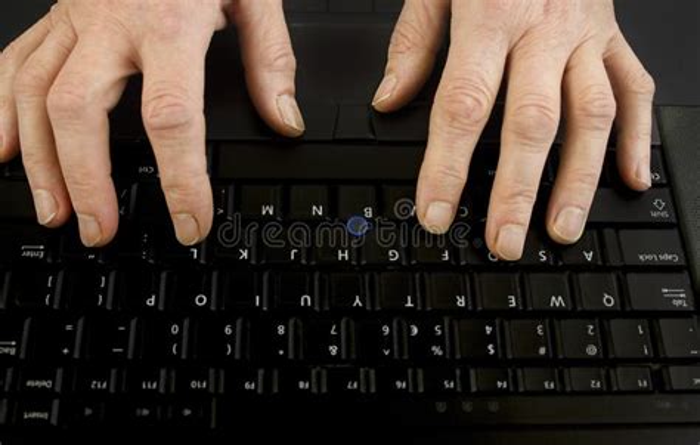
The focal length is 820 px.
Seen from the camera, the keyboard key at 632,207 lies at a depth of 0.313 m.
